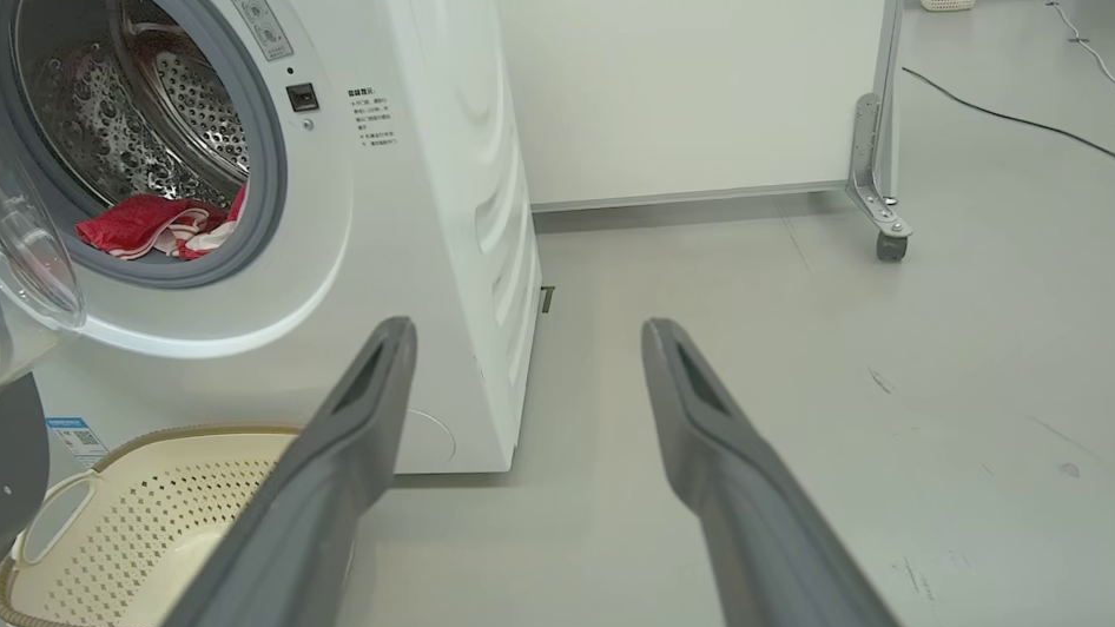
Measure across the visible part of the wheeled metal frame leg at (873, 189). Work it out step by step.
True size ≈ 24.9 cm
Edge pixels: (855, 112), (891, 261)
Size in the image = √((891 − 855)² + (261 − 112)²) = 153 px
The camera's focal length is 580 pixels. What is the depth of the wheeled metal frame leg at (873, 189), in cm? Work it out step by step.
Depth = focal length × true size / size in the image = 580 × 24.9 / 153 = 94.4 cm
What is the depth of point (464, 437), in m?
0.609
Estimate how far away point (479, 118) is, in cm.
61.2
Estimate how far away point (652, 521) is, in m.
0.588
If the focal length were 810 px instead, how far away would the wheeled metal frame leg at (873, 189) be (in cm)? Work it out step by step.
Depth = focal length × true size / size in the image = 810 × 24.9 / 153 = 131.8 cm
